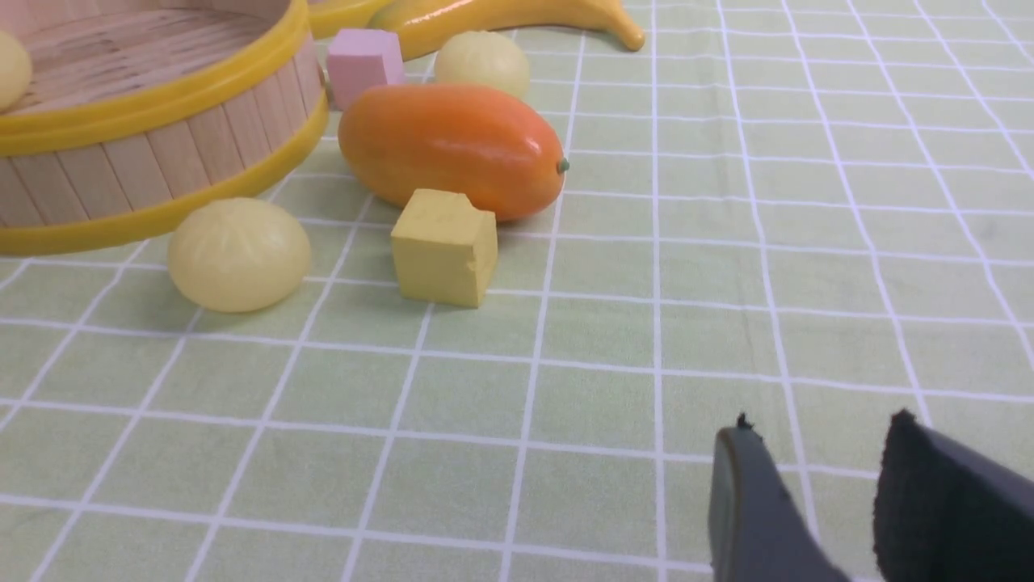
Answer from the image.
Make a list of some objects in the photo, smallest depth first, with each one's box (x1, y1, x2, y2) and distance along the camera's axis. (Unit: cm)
pale yellow potato: [167, 198, 311, 313]; 29.2 cm
yellow cube block: [391, 189, 498, 308]; 29.3 cm
round wooden basket: [0, 0, 328, 255]; 31.9 cm
pale yellow potato: [0, 31, 32, 112]; 37.8 cm
pink cube block: [326, 29, 406, 111]; 41.5 cm
pale yellow potato: [434, 31, 530, 99]; 41.8 cm

